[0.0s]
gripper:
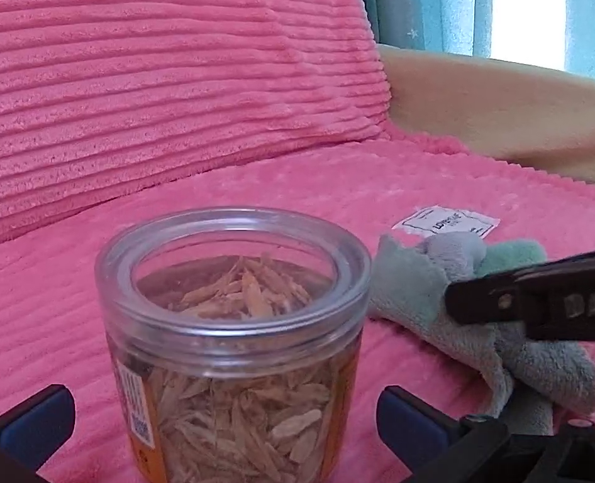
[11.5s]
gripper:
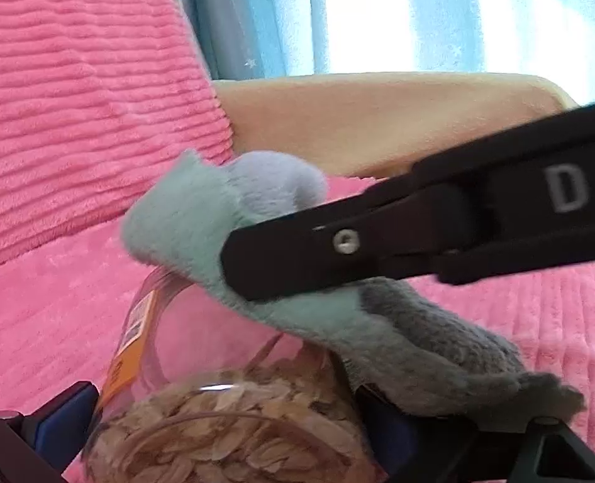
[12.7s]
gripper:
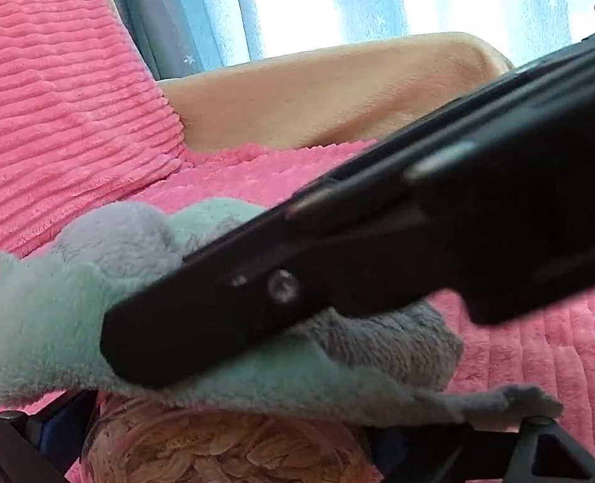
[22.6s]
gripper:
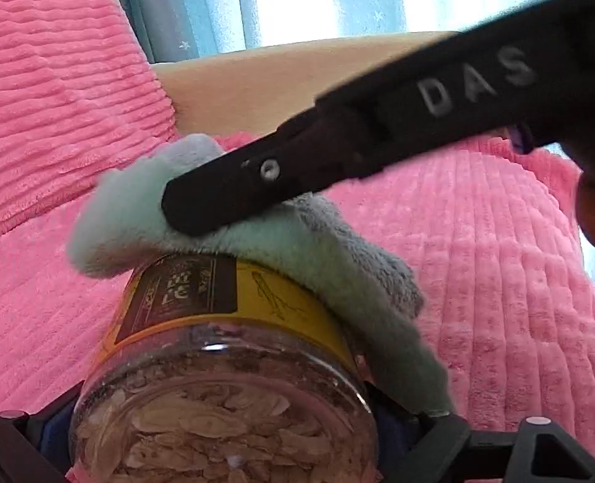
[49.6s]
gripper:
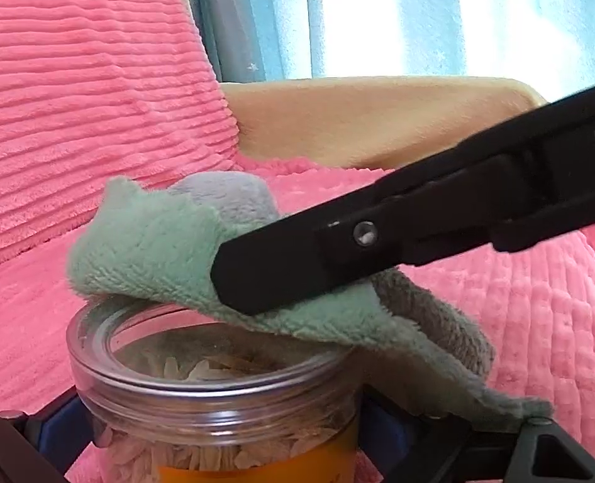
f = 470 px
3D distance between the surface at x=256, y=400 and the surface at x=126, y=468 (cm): 4.1
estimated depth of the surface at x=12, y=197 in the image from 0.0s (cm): 41.2
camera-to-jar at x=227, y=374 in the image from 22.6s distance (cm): 10.1
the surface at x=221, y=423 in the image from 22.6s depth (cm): 10.1
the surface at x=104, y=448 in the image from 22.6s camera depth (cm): 9.8
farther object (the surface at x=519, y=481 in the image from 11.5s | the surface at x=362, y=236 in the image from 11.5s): surface at x=362, y=236 in the image from 11.5s
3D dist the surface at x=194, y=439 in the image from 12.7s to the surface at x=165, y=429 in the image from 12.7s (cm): 0.7
